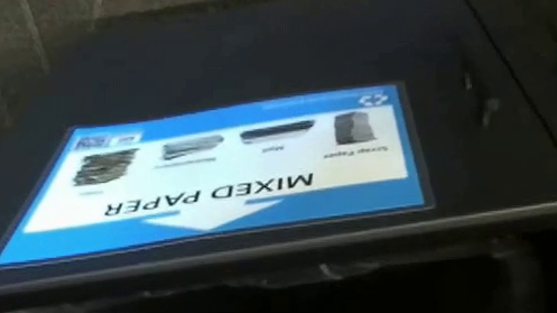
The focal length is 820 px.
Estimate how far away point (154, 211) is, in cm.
55.9
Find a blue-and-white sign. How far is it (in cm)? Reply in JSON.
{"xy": [295, 158], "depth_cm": 59.4}
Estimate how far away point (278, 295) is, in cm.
57.1
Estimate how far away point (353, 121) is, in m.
0.638
